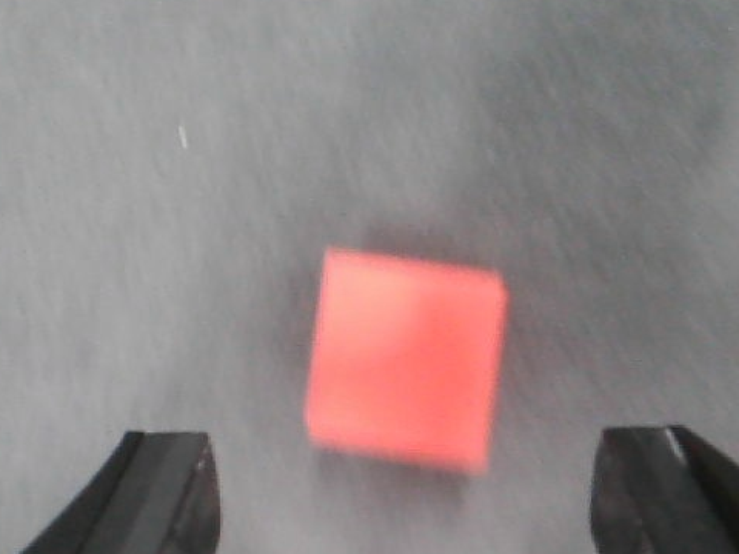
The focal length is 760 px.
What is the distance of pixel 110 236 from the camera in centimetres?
18.7

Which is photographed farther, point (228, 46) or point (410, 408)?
point (228, 46)

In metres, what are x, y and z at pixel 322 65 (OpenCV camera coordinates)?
(-0.011, -0.050, 0.180)

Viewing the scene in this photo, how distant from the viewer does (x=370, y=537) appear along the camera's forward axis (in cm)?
17.9

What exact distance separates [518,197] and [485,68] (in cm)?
3.1

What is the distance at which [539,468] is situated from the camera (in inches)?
6.87

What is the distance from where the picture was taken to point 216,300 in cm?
18.3

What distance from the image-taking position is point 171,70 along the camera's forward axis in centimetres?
18.5

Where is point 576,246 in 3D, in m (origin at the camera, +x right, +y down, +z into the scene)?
(0.048, -0.007, 0.174)

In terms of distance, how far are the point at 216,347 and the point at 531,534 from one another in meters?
0.085

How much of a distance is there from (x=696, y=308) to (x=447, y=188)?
6.3 cm

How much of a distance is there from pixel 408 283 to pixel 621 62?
0.077m

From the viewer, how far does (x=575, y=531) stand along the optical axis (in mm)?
173

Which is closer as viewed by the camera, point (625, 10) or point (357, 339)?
point (357, 339)

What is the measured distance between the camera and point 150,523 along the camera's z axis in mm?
92

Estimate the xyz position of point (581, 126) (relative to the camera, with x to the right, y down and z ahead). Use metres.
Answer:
(0.049, -0.035, 0.174)

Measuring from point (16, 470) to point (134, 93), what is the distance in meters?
0.096

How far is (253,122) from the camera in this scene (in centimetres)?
18.2

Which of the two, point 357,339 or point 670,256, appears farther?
point 670,256

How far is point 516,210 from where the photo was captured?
17.5 cm

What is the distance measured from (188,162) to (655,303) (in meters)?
0.114
